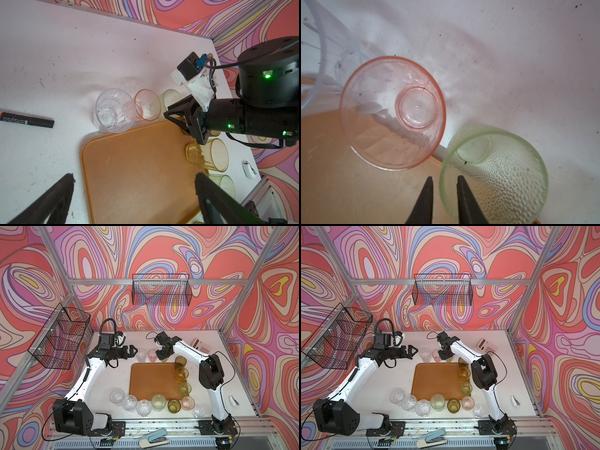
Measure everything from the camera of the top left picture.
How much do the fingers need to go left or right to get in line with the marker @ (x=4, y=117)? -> 22.6cm to the left
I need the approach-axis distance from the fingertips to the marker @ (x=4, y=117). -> 13.4cm
